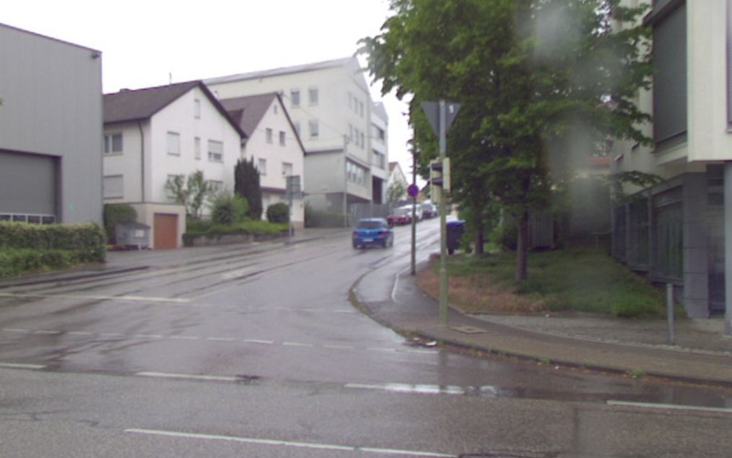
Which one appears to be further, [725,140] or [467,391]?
[725,140]

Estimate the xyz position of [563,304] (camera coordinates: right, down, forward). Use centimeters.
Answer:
(411, 155, 1847)

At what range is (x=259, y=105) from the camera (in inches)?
2978

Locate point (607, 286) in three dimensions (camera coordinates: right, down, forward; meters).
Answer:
(5.64, 1.35, 20.88)

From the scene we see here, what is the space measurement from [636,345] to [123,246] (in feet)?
120

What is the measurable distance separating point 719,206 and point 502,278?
6.39 meters

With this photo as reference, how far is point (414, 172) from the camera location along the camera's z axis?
1020 inches

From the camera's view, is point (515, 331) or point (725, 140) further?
point (515, 331)

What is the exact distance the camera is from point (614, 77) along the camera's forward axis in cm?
1800

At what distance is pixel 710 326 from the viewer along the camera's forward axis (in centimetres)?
1772

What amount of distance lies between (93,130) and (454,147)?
1284 inches

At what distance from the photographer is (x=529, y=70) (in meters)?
17.6

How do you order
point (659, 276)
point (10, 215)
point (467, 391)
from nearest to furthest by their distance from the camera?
point (467, 391)
point (659, 276)
point (10, 215)

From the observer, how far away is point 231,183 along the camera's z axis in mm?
61001

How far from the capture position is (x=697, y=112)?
49.9 feet

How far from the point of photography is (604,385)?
11.8m

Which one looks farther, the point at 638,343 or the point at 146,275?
the point at 146,275

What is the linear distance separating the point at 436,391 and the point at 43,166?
37.1m

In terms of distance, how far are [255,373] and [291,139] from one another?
66.3 metres

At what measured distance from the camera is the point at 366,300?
21822mm

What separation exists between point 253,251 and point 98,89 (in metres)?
12.8

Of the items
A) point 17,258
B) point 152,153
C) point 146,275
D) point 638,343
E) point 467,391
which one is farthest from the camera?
point 152,153

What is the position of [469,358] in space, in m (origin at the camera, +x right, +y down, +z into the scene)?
(1.64, 2.03, 13.88)
